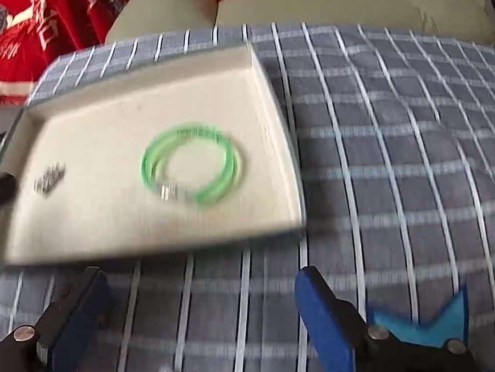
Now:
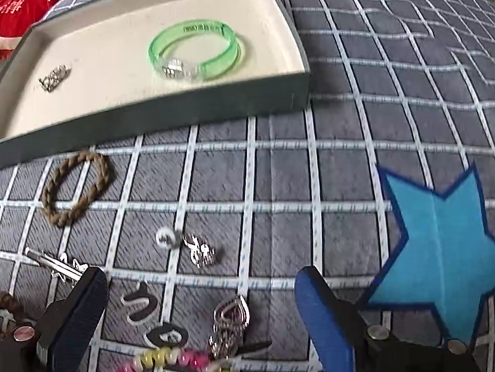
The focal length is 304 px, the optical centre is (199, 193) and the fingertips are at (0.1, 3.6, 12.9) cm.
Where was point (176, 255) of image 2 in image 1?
out of view
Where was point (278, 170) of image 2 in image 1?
[269, 314]
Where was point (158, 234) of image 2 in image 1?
out of view
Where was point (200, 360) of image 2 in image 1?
out of view
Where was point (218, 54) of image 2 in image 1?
[214, 177]
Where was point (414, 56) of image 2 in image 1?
[418, 156]
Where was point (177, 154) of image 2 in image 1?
[174, 292]
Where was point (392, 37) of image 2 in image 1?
[396, 133]
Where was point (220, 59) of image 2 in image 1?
[216, 186]
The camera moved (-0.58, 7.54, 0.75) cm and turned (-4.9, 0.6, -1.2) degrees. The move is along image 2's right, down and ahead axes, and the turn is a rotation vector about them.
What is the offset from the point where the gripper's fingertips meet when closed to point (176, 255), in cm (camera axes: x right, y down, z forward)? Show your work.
Match in image 1: out of view, so can't triangulate
Estimated depth ≈ 16.7 cm
Right of the camera = (x - centre x) × depth / focal length = (176 - 199) × 16.7 / 304 = -1.3 cm
Down from the camera = (y - centre y) × depth / focal length = (255 - 193) × 16.7 / 304 = 3.4 cm
From the fingertips = (right, down, depth) - fingertips = (-1.3, 3.4, 16.7) - (0.1, 3.6, 12.9) = (-1.4, -0.2, 3.8) cm
Between the fingers? no
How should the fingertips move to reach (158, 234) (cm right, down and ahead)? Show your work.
Match in image 1: out of view, so can't triangulate
Estimated depth ≈ 16.7 cm
Right of the camera = (x - centre x) × depth / focal length = (158 - 199) × 16.7 / 304 = -2.3 cm
Down from the camera = (y - centre y) × depth / focal length = (234 - 193) × 16.7 / 304 = 2.3 cm
From the fingertips = (right, down, depth) - fingertips = (-2.3, 2.3, 16.7) - (0.1, 3.6, 12.9) = (-2.4, -1.3, 3.8) cm
Between the fingers? no
